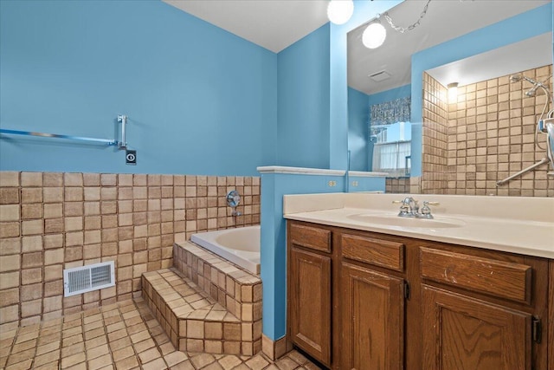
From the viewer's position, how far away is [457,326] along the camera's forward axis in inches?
31.1

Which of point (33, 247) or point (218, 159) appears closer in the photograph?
point (33, 247)

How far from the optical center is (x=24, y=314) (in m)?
1.54

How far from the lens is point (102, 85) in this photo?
5.86ft

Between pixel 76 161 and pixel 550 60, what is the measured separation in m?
2.70

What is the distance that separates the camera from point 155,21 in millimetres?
2002

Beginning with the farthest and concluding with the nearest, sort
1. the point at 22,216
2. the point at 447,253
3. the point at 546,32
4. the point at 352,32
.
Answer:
the point at 352,32 → the point at 22,216 → the point at 546,32 → the point at 447,253

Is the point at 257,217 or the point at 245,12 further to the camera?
the point at 257,217

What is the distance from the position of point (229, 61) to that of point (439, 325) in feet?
8.28

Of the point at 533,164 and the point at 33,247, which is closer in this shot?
the point at 533,164

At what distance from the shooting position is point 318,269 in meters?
1.23

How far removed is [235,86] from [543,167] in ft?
7.53

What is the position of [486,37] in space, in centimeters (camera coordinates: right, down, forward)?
(108, -75, 126)

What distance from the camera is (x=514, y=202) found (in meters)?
1.15

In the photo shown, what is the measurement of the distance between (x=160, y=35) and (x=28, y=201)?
5.04ft

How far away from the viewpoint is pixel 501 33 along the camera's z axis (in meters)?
1.22

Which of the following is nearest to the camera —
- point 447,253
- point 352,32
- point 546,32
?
point 447,253

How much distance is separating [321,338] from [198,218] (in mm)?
1468

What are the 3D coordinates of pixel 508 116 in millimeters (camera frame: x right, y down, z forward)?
(1110, -328, 1182)

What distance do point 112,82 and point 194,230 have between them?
4.32 feet

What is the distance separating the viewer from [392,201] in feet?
5.16

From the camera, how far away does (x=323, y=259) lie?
1206 mm

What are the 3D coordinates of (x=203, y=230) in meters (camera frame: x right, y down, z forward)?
(-0.68, 0.42, 2.28)
